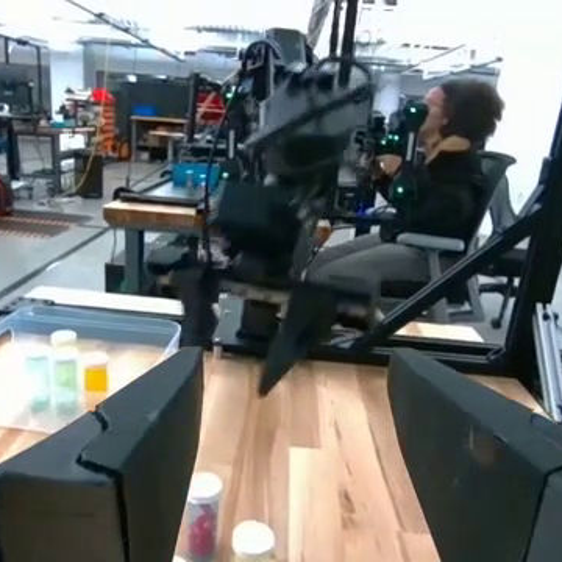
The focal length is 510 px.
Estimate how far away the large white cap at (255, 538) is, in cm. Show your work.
Physical size ~ 2.6 cm
Opposite edges: (233, 538), (273, 538)
Size in the image = 273 - 233 = 40 px
Distance = focal length * physical size / size in the image = 510 * 2.6 / 40 = 33.1 cm
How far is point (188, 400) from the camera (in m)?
0.087
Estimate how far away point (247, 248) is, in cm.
40.5
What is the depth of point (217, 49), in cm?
457.5
